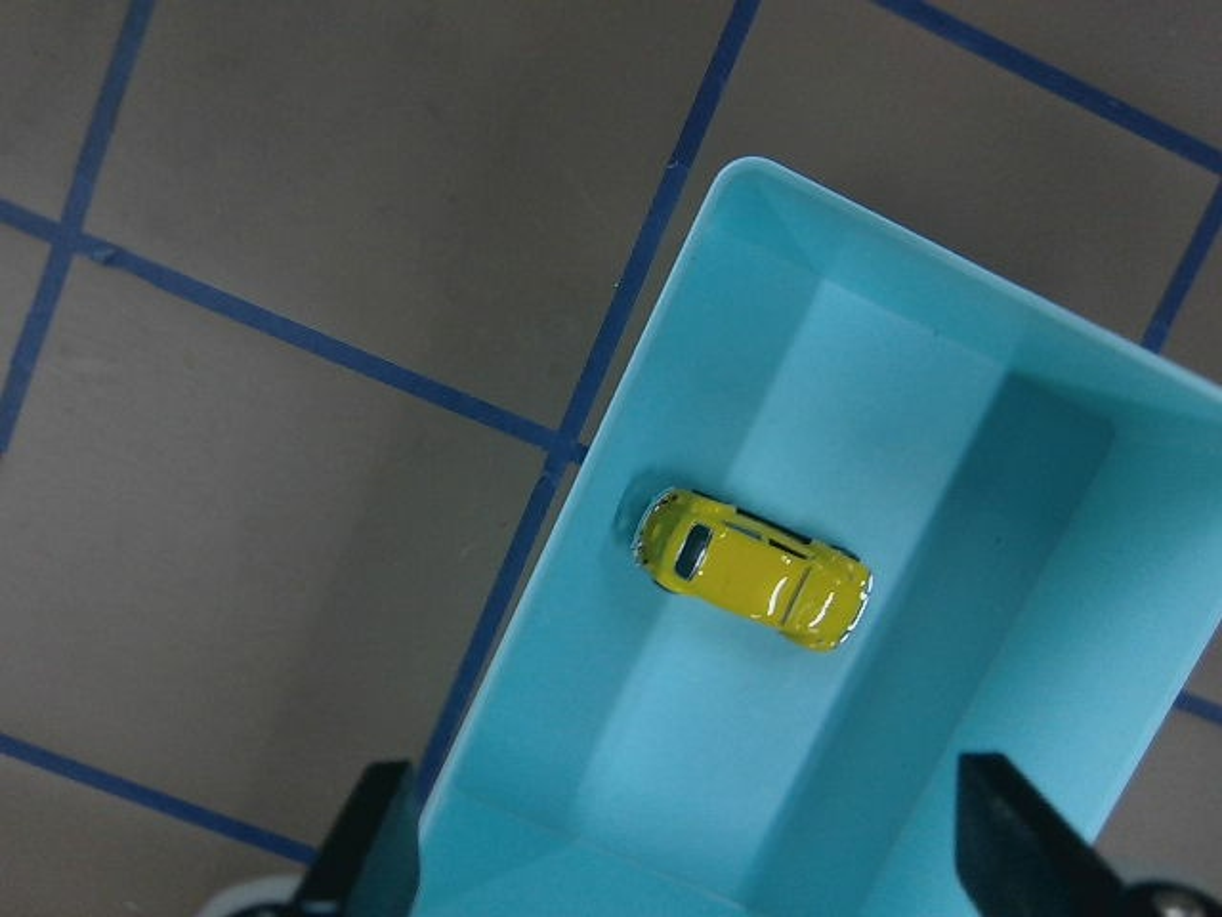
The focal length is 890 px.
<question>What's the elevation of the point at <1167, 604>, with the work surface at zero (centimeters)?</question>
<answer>7.2</answer>
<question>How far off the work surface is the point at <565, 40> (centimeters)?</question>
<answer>0.0</answer>
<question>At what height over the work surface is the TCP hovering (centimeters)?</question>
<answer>26.1</answer>
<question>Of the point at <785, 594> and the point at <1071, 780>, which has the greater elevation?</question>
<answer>point at <1071, 780></answer>
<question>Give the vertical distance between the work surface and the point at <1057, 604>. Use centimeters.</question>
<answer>1.7</answer>
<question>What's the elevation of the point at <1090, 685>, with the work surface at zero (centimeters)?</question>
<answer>5.8</answer>
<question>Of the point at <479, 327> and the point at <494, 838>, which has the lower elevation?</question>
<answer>point at <479, 327></answer>
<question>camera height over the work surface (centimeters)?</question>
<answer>40.9</answer>
